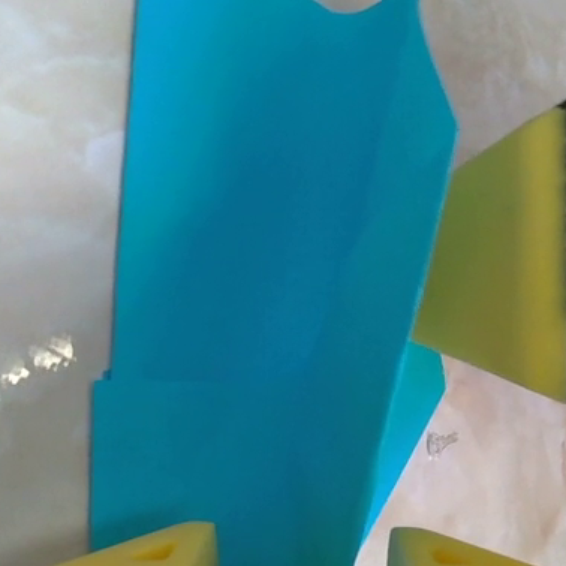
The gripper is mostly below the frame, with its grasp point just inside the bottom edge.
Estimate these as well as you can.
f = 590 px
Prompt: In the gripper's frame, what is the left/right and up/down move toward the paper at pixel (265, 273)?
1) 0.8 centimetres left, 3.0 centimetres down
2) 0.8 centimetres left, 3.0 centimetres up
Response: 2

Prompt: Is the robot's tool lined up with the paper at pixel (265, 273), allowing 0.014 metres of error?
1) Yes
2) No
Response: 2

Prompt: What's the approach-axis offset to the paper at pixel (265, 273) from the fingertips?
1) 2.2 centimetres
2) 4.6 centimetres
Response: 2

